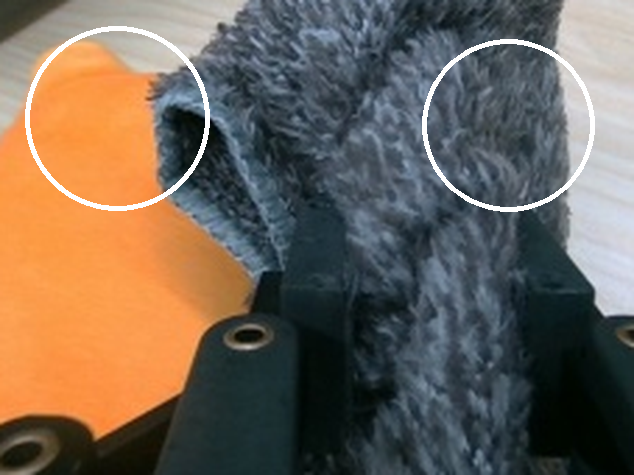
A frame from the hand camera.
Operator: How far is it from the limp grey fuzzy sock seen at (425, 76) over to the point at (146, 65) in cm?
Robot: 22.6cm
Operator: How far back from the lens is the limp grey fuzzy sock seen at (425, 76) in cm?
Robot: 8.1cm
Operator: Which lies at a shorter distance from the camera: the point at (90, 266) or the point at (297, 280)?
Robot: The point at (297, 280)
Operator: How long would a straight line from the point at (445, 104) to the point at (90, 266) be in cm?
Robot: 6.6cm
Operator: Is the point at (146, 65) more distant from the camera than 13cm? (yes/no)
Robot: Yes
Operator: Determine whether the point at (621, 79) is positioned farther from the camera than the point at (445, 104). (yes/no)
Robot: Yes
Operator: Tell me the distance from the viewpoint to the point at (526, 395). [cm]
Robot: 7.0cm
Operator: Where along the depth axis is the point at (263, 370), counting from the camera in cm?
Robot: 6.6cm
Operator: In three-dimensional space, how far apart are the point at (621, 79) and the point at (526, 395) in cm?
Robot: 20.5cm
